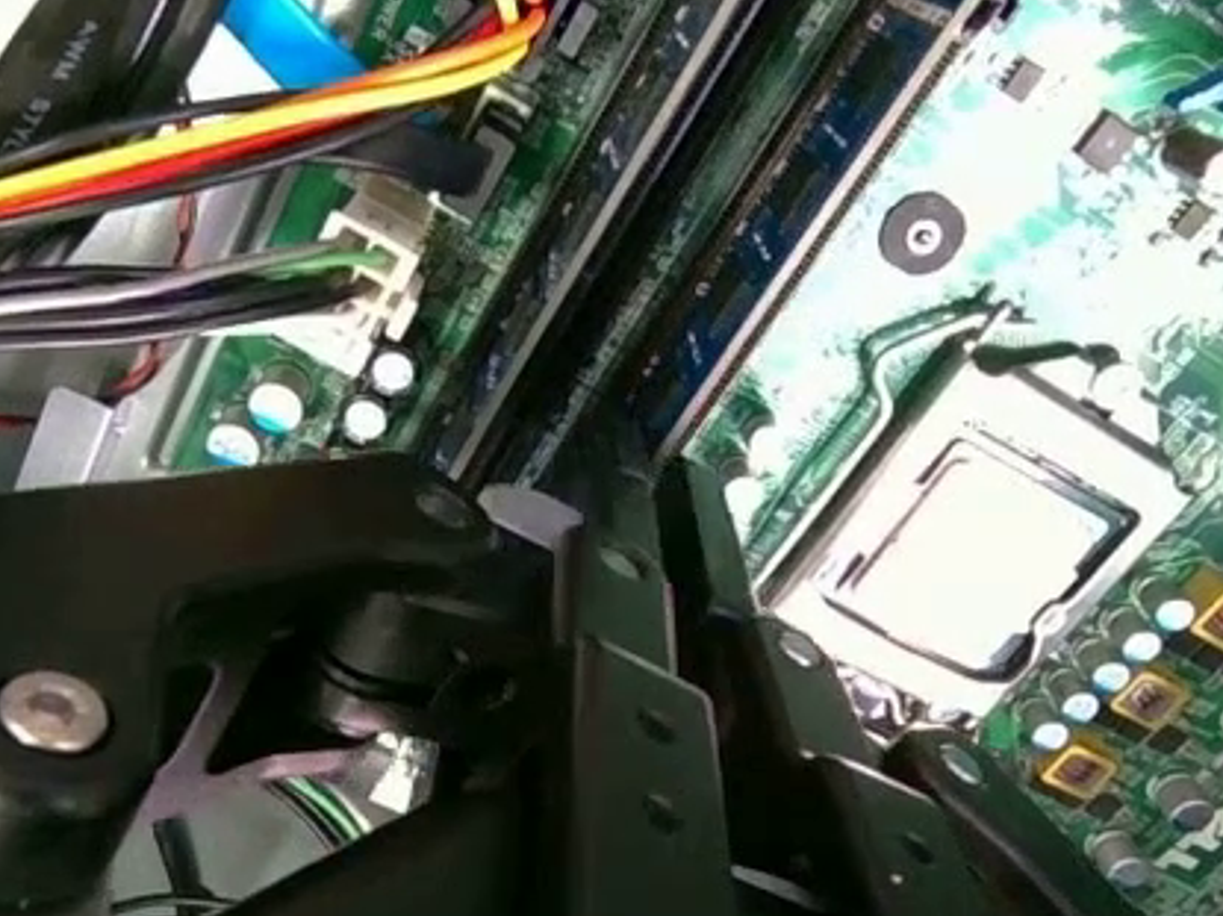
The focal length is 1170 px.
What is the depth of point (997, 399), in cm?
17.3
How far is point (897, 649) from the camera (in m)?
0.196
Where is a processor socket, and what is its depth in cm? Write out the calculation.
Location: (1003, 508)
Edges: (861, 669), (1084, 406)
Span in pixels = sqrt((1084 - 861)^2 + (669 - 406)^2) = 345 px
Physical span: about 5.5 cm
Distance = focal length * physical span / span in pixels = 1170 * 5.5 / 345 = 18.7 cm
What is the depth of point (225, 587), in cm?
8.8
